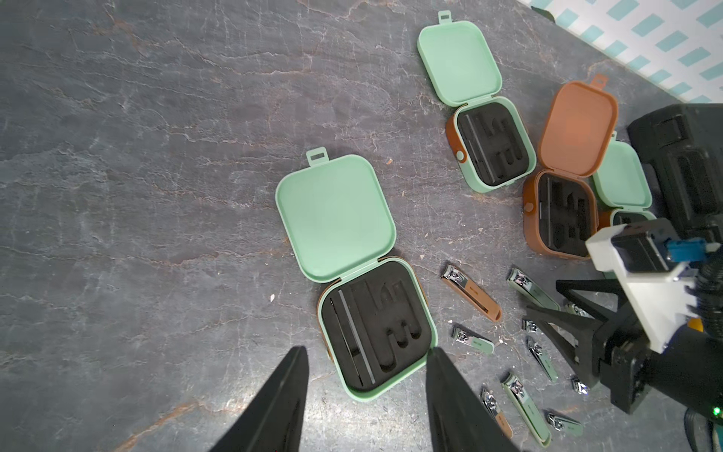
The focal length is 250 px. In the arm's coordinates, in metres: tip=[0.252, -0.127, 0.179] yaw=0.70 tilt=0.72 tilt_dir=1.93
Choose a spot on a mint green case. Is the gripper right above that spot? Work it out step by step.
Mint green case: at (332, 206)
Going straight down, the gripper lands at: (318, 308)
Gap right in the image ≈ 0.012 m
Gap up in the image ≈ 0.096 m
Image right, in the arm's axes = (cos(yaw), sin(yaw)) = (cos(0.70), sin(0.70)) = (0.765, 0.644)
Image up, in the arm's axes = (-sin(yaw), cos(yaw)) = (-0.644, 0.765)
Move = gap right · image right + gap up · image up = 0.012 · (0.765, 0.644) + 0.096 · (-0.644, 0.765) = (-0.053, 0.081) m
Target = tip + move = (0.252, -0.127) + (-0.053, 0.081) = (0.199, -0.046) m
Length of the move = √((-0.053)² + 0.081²) = 0.097 m
Lined up (within 0.02 m)? 0.097 ≥ 0.02, so no
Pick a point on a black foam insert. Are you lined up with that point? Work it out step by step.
Black foam insert: at (382, 298)
Going straight down, the gripper lands at: (318, 308)
Gap right in the image ≈ 0.066 m
Gap up in the image ≈ 0.007 m
Image right, in the arm's axes = (cos(yaw), sin(yaw)) = (cos(0.70), sin(0.70)) = (0.765, 0.644)
Image up, in the arm's axes = (-sin(yaw), cos(yaw)) = (-0.644, 0.765)
Move = gap right · image right + gap up · image up = 0.066 · (0.765, 0.644) + 0.007 · (-0.644, 0.765) = (0.046, 0.048) m
Target = tip + move = (0.252, -0.127) + (0.046, 0.048) = (0.298, -0.079) m
Length of the move = √(0.046² + 0.048²) = 0.066 m
Lined up (within 0.02 m)? 0.066 ≥ 0.02, so no
